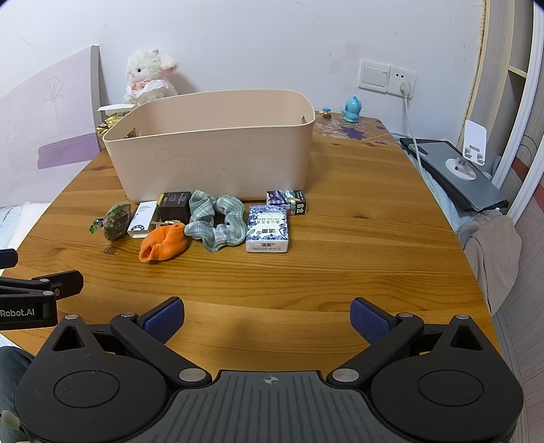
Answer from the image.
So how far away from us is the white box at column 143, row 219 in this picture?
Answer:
31.4 cm
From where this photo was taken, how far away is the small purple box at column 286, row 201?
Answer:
32.8 cm
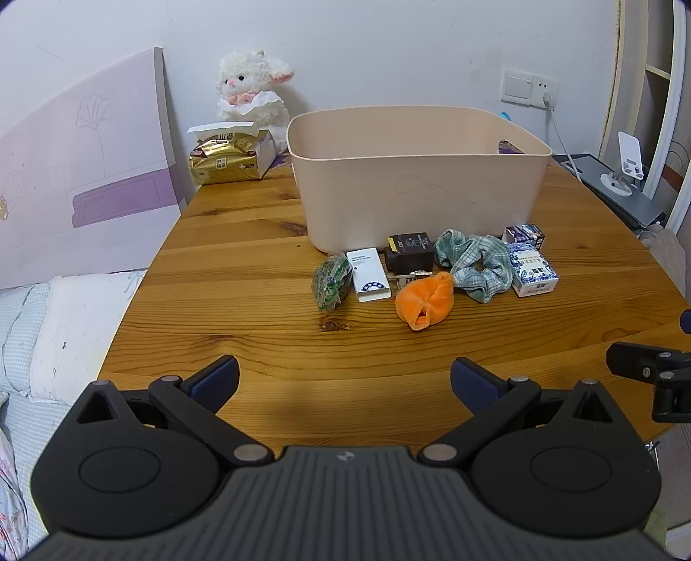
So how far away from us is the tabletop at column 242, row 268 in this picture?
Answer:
34.2 cm
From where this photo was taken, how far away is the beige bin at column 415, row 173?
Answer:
27.0 cm
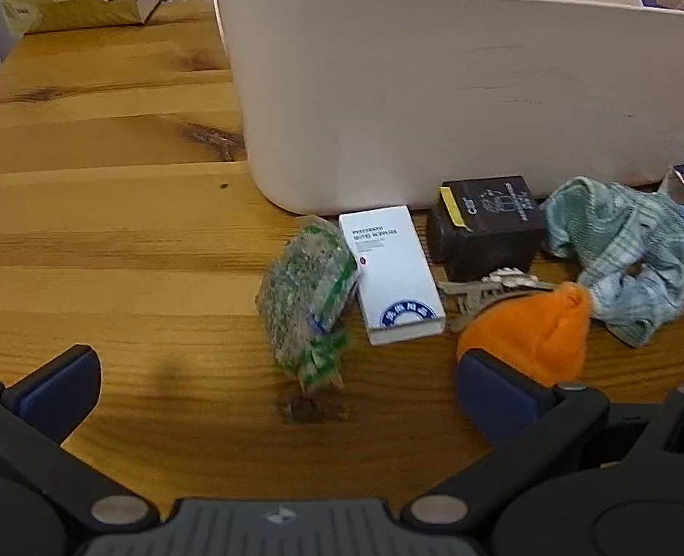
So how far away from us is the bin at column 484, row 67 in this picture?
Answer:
18.0 cm
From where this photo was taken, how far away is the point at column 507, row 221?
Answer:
21.3 cm
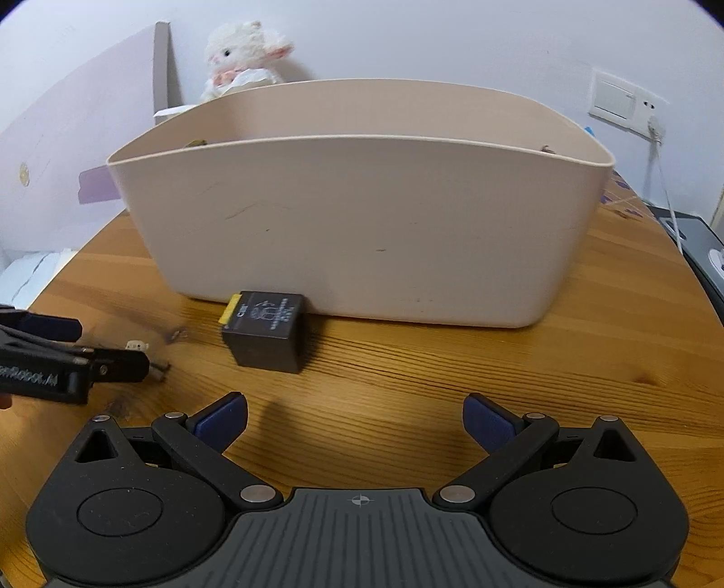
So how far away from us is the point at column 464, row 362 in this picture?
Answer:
18.2 cm
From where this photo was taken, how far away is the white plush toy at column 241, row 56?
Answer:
36.7 cm
